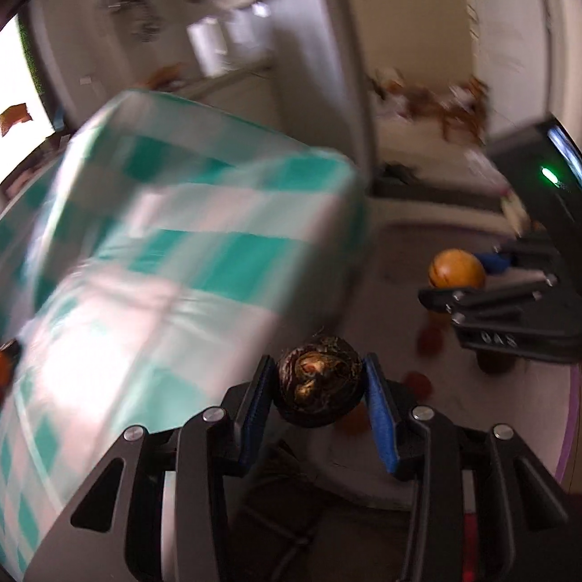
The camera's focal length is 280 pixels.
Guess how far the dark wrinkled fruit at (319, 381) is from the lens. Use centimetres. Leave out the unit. 10.3
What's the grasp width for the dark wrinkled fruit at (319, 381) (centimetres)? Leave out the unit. 4.1
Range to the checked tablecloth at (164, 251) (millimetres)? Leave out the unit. 216
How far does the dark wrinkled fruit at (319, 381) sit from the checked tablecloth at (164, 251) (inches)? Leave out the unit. 7.6
